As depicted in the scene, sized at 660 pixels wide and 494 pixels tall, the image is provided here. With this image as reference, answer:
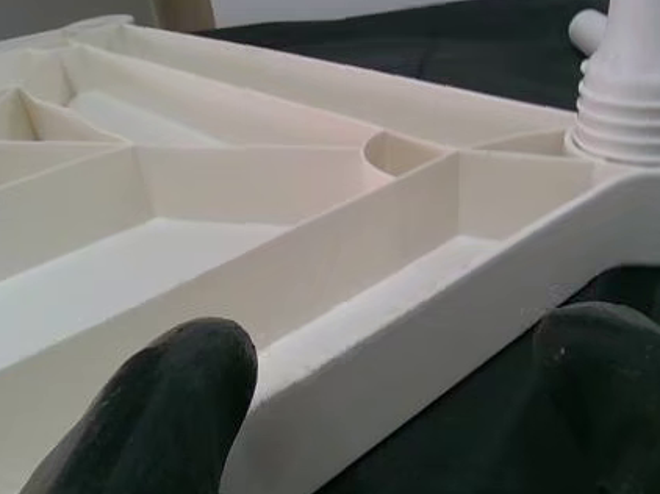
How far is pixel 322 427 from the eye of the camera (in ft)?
0.42

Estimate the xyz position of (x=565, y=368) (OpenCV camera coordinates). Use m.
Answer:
(0.034, 0.018, 0.089)

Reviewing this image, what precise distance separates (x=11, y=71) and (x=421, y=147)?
34.8 centimetres

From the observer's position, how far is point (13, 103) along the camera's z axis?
1.140ft

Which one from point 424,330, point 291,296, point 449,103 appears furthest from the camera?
point 449,103

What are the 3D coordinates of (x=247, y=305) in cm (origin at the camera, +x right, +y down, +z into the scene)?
(-2.2, 1.6, 16.7)

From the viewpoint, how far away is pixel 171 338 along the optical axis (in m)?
0.09

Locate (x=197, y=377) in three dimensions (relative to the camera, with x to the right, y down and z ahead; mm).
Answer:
(-17, 17, 79)

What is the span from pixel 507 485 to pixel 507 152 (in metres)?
0.12

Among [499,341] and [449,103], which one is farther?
[449,103]

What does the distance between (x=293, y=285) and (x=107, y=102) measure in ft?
0.96

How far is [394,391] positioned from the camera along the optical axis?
14.0 cm

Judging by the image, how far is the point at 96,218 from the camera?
0.821 ft

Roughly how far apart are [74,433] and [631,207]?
6.64 inches

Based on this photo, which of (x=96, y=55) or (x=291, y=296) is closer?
(x=291, y=296)

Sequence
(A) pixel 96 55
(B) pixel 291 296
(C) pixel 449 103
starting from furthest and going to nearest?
(A) pixel 96 55 > (C) pixel 449 103 > (B) pixel 291 296

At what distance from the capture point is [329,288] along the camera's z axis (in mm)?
186

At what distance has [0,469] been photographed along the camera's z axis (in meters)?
0.13

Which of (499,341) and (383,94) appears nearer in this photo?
(499,341)

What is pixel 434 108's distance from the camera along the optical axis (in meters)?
0.26

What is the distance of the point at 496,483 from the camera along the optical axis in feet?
0.44

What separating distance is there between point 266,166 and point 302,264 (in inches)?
2.74
